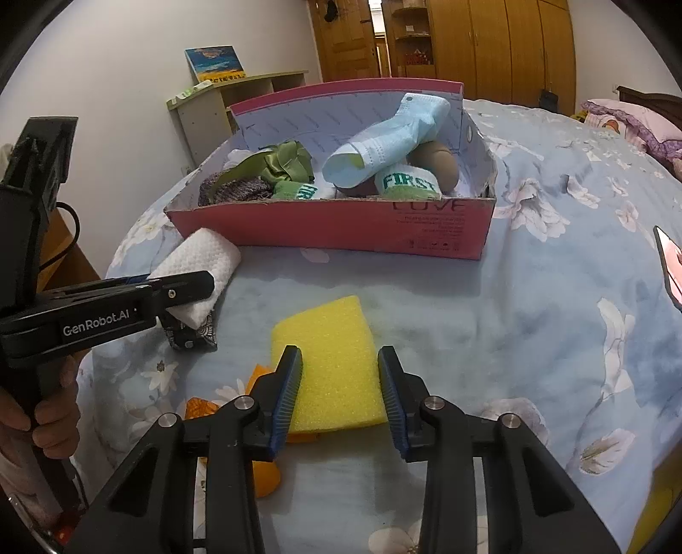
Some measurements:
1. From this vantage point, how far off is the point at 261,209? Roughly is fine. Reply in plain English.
In this image, the depth of the point at 261,209 is roughly 170 millimeters.
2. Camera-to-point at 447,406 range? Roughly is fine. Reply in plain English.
From where the picture was taken, the point at 447,406 is about 72 millimeters away.
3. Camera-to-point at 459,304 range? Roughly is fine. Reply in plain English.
Looking through the camera, the point at 459,304 is about 147 millimeters away.
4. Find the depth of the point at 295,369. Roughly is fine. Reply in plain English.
The point at 295,369 sits 105 millimeters from the camera.
